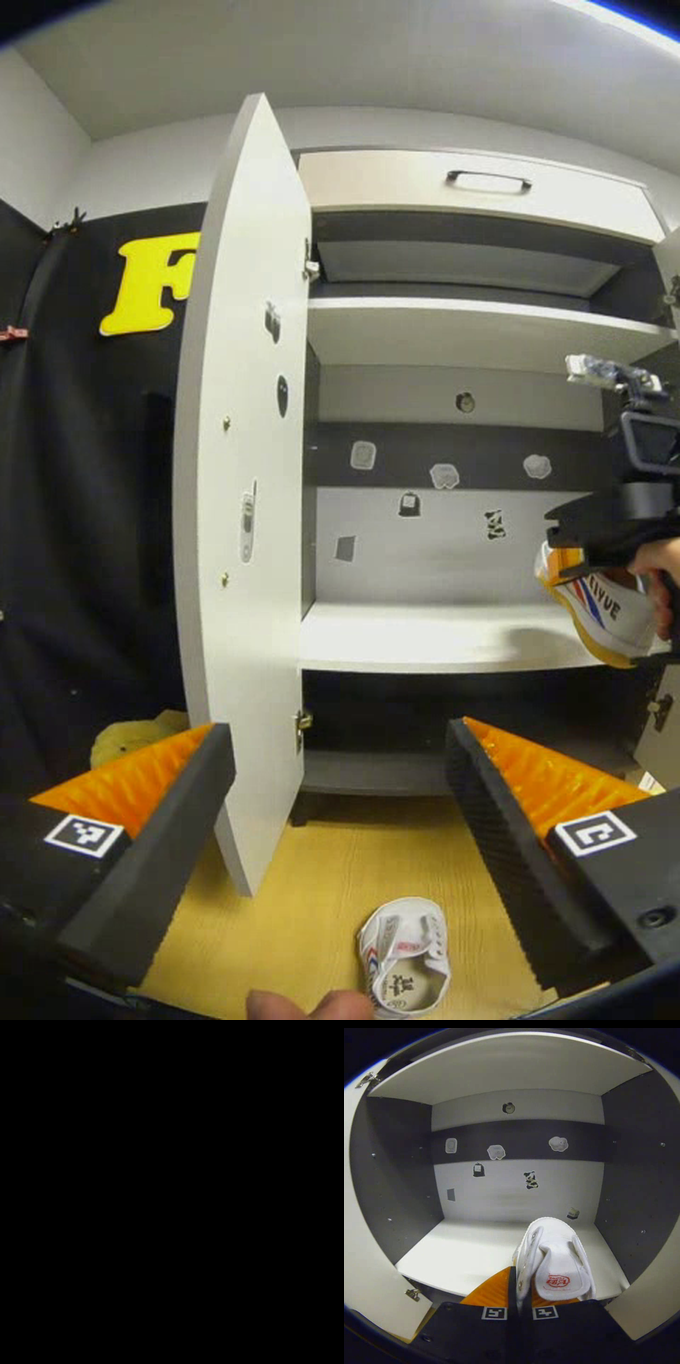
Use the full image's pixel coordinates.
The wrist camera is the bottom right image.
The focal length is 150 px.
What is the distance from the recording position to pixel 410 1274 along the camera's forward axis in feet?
0.714

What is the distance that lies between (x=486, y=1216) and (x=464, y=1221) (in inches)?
3.01

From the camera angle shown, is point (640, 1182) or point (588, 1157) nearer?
point (640, 1182)

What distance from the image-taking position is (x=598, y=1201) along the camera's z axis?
0.388m

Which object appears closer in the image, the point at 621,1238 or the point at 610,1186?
the point at 621,1238

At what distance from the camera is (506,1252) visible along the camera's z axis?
1.032ft

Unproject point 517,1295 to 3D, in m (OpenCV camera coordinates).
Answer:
(0.003, 0.078, 0.082)

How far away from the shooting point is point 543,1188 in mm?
402

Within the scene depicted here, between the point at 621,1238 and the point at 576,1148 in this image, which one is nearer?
the point at 621,1238

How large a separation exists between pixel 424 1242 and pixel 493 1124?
1.323 feet

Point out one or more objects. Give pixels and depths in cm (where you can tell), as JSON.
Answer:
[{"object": "shelf", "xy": [460, 1252], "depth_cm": 31.2}, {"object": "white fabric sneaker", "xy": [554, 1256]}]

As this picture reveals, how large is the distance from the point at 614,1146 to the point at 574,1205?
0.218 meters

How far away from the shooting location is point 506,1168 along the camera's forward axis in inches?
15.56

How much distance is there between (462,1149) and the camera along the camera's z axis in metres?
0.390

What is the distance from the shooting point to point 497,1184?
1.362 feet

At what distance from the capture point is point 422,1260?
0.270 m

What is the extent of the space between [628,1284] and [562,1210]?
0.969 feet

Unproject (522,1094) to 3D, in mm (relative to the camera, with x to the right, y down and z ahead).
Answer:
(25, -309, 313)
